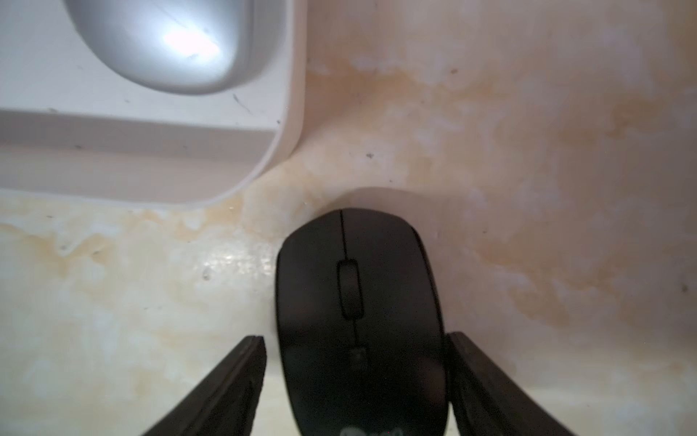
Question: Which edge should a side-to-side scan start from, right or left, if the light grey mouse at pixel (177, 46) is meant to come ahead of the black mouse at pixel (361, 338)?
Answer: left

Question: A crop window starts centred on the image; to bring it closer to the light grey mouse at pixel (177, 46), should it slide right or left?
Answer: left

